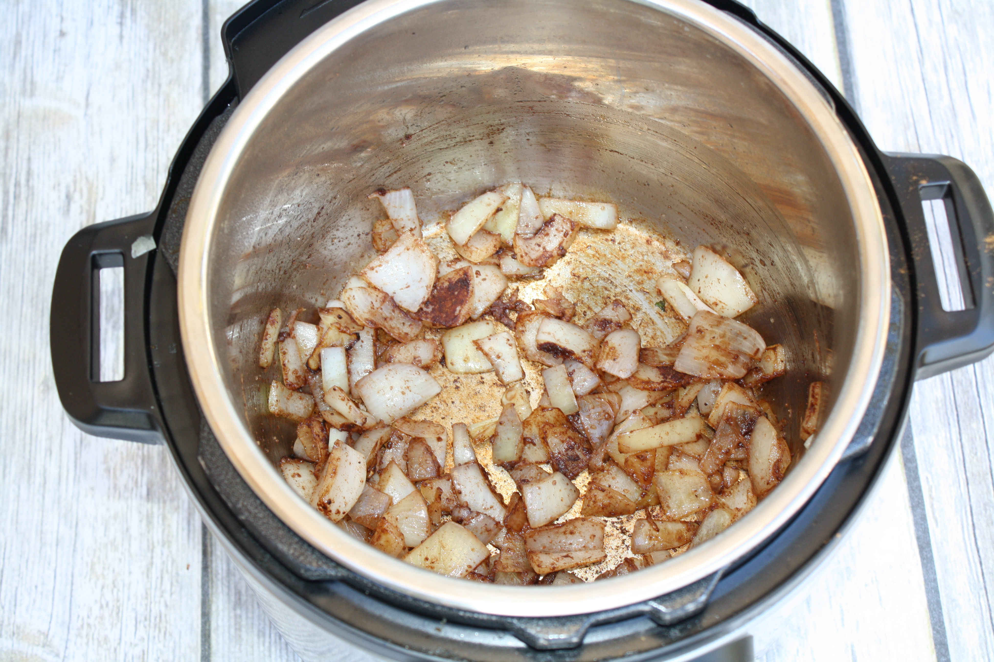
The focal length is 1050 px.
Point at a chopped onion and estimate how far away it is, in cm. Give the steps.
Position in the image: (719, 347)
Endpoints: (680, 350), (765, 343)
Size in the image = √((765 − 680)² + (350 − 343)²) = 85 px
Actual size ≈ 3.5 cm
Distance = focal length × actual size / size in the image = 1050 × 3.5 / 85 = 43.2 cm
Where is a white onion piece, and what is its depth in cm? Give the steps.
Position in the image: (662, 435)
Endpoints: (618, 445), (706, 425)
Size in the image = √((706 − 618)² + (445 − 425)²) = 90 px
Actual size ≈ 3.7 cm
Distance = focal length × actual size / size in the image = 1050 × 3.7 / 90 = 43.2 cm
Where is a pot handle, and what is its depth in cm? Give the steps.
Position in the image: (85, 331)
Endpoints: (102, 222), (108, 437)
Size in the image = √((108 − 102)² + (437 − 222)²) = 215 px
Actual size ≈ 7.1 cm
Distance = focal length × actual size / size in the image = 1050 × 7.1 / 215 = 34.7 cm
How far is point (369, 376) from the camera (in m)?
0.434
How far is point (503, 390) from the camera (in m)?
0.454
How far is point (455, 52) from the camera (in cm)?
40.0
